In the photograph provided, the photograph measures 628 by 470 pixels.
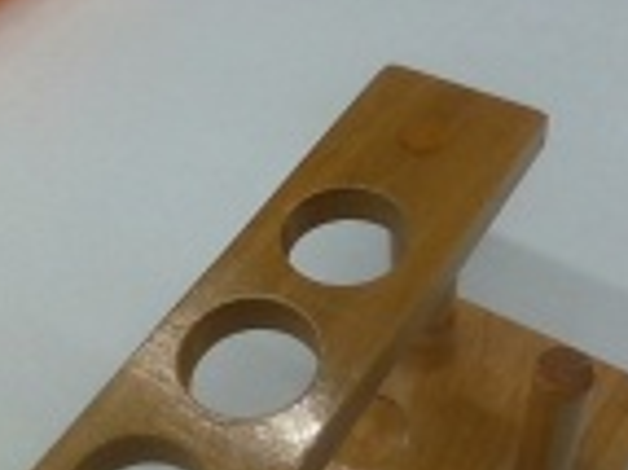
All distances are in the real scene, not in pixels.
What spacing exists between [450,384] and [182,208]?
10.6cm

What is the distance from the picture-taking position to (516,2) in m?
0.350

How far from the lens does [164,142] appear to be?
316mm

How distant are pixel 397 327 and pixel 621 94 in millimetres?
188

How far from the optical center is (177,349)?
0.514 ft

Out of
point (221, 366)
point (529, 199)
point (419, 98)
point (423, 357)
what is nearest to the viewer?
point (419, 98)

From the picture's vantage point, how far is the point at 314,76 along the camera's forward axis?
0.333 m

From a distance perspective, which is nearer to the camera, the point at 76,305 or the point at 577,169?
the point at 76,305

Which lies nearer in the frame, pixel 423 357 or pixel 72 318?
pixel 423 357

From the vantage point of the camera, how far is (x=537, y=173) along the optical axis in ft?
0.965

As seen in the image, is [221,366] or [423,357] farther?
[221,366]

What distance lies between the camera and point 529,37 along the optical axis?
33.7 centimetres

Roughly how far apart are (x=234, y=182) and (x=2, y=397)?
0.097 metres

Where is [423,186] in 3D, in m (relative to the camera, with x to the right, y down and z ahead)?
(0.019, -0.009, 0.177)

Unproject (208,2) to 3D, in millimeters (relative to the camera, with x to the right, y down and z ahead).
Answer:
(-42, -91, 368)

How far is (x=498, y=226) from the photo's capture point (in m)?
0.282

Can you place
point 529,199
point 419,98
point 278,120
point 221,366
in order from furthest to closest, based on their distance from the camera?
point 278,120 → point 529,199 → point 221,366 → point 419,98

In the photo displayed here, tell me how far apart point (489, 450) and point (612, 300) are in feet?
0.216

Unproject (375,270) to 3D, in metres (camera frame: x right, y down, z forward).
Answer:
(0.016, 0.009, 0.274)

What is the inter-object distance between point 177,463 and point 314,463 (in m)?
0.021

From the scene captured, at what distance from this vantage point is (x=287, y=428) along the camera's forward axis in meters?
0.146

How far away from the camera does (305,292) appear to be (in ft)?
0.532

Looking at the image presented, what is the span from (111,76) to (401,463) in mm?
189
